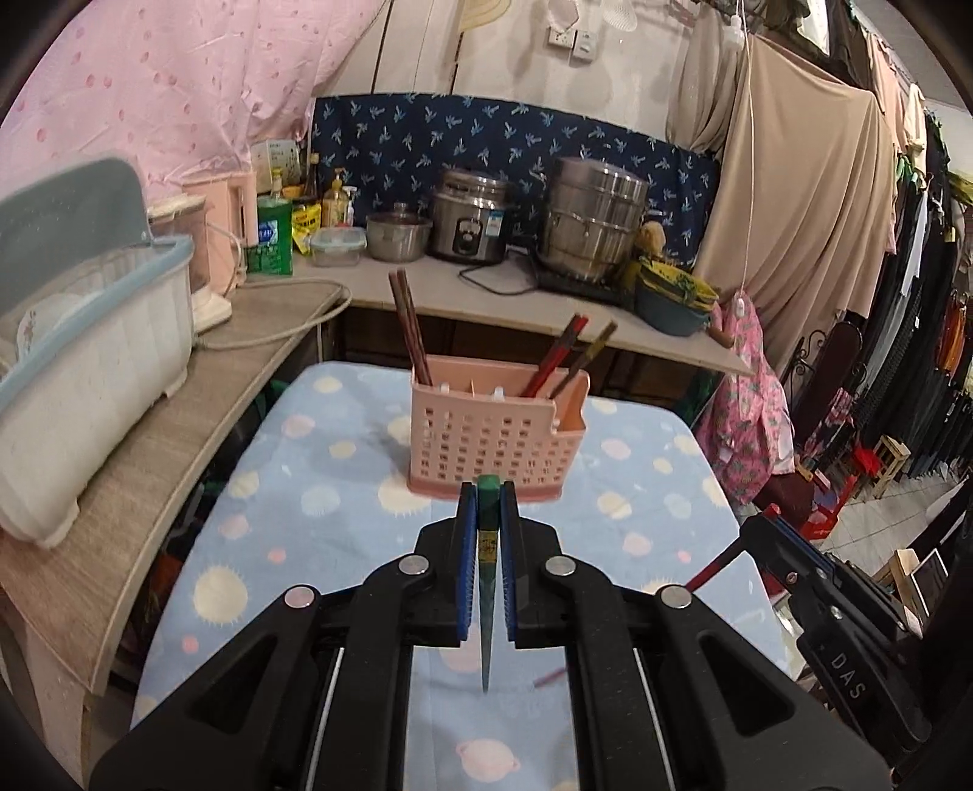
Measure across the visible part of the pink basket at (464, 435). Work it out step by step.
Physical size ≈ 17.7 cm
Opposite edges: (411, 425), (581, 438)
Size in the image = sqrt((581 - 411)^2 + (438 - 425)^2) = 170 px
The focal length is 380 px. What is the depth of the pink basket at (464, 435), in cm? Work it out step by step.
Depth = focal length * physical size / size in the image = 380 * 17.7 / 170 = 39.6 cm
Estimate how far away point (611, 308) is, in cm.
96.3
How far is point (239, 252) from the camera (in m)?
0.59
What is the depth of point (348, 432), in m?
0.47
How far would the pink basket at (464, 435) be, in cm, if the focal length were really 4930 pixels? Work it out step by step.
Depth = focal length * physical size / size in the image = 4930 * 17.7 / 170 = 513.3 cm
